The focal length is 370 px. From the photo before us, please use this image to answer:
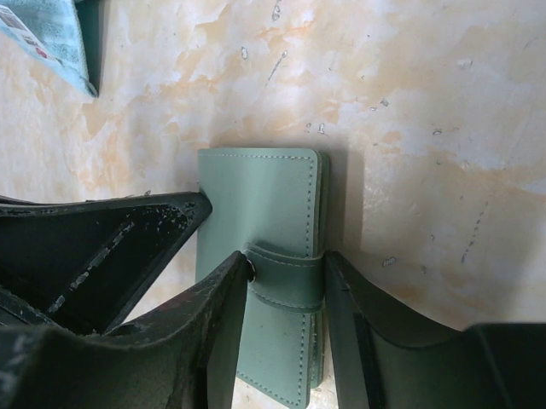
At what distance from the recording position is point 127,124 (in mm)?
255

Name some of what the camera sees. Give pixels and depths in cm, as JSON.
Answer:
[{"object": "card holder", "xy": [259, 200], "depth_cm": 15.9}]

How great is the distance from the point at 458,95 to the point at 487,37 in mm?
18

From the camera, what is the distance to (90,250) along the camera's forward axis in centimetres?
16.1

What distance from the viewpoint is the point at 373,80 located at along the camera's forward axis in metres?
0.133

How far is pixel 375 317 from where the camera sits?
0.080 metres

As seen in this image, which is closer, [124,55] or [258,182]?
[258,182]

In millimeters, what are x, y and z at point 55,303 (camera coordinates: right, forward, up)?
(-86, 150, -39)

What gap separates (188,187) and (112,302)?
7.6cm

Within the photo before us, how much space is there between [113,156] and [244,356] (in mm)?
179

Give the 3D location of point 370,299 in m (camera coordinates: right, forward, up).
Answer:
(0.025, 0.092, -0.024)

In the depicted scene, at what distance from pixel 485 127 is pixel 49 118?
0.365 m

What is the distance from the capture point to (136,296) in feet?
0.543

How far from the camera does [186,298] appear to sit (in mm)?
96

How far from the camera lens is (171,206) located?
175mm

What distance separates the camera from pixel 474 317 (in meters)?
0.116

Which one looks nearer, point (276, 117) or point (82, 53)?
point (276, 117)

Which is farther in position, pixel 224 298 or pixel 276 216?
pixel 276 216
